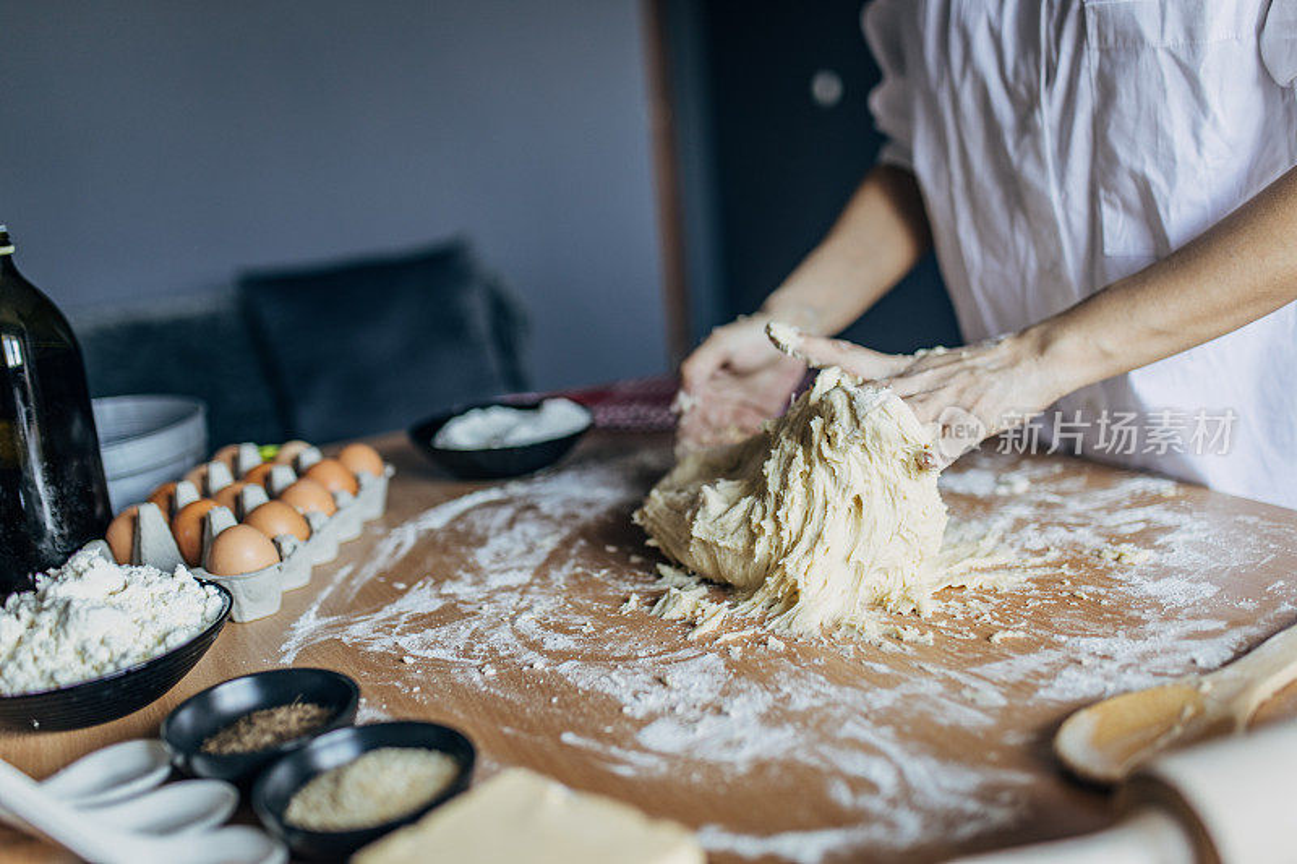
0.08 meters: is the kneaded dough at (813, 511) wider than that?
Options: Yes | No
Yes
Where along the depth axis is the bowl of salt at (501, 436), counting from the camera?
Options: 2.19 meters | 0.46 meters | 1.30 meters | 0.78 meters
1.30 meters
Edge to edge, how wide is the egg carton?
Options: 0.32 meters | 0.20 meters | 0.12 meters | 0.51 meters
0.12 meters
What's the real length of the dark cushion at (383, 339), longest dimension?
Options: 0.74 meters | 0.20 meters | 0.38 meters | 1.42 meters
0.38 meters
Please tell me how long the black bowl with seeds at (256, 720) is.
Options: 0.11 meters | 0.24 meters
0.11 meters
